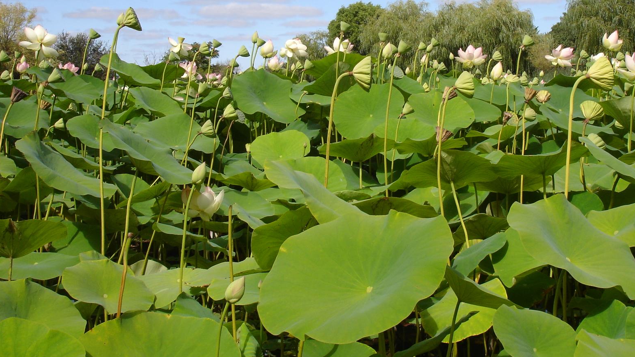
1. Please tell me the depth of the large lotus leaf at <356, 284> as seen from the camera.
Maybe 1.38 m.
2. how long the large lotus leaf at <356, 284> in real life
Best guess, 0.42 m.
